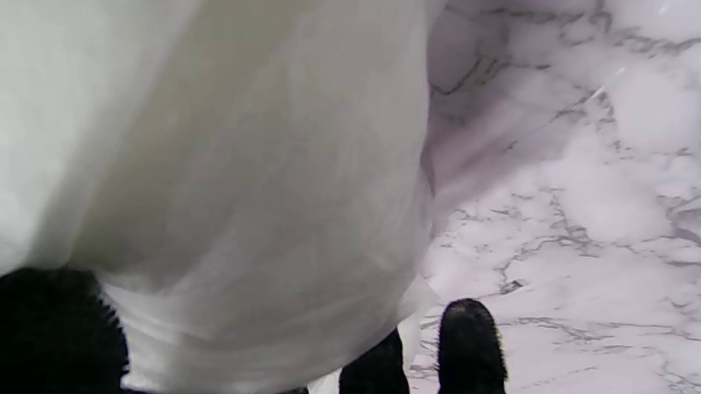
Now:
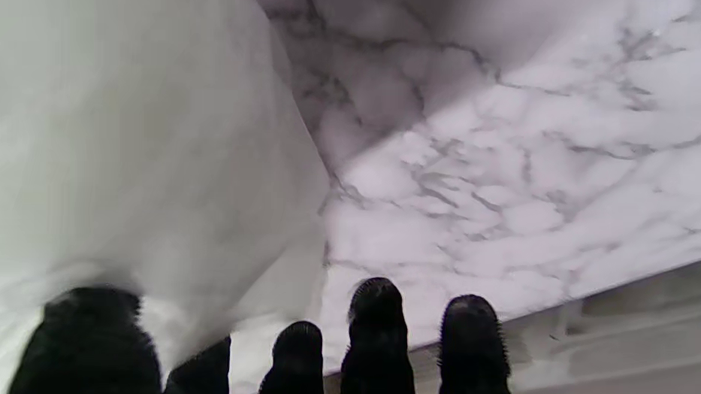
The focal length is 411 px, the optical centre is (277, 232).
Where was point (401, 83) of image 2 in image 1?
[690, 95]
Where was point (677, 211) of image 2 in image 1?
out of view
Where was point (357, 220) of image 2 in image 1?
[573, 270]
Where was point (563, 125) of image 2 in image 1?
out of view
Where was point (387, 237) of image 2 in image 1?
[605, 292]
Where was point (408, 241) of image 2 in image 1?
[632, 297]
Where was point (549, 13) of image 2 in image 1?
out of view
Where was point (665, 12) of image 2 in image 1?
out of view
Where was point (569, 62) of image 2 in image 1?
out of view
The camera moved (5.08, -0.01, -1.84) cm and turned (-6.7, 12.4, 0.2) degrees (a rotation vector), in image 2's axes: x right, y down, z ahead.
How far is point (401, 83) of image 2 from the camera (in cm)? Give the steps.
In image 1: (690, 95)
Lens distortion: too large to triangulate
Estimated depth ≈ 16.6 cm
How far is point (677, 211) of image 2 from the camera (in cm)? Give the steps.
In image 1: out of view, so can't triangulate
Estimated depth ≈ 27.1 cm
